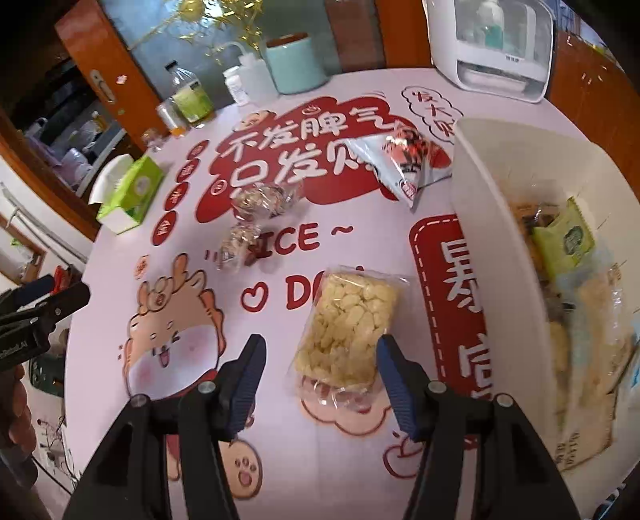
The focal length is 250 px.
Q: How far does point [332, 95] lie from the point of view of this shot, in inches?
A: 14.8 inches.
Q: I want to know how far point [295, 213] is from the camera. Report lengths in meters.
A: 0.255 meters.
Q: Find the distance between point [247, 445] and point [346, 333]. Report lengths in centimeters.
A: Roughly 13.2 centimeters in a straight line.
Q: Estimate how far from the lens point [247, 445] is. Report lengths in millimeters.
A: I'd estimate 164 millimeters.
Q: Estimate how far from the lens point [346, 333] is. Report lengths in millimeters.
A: 157 millimeters from the camera.
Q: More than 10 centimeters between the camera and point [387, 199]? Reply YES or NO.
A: YES
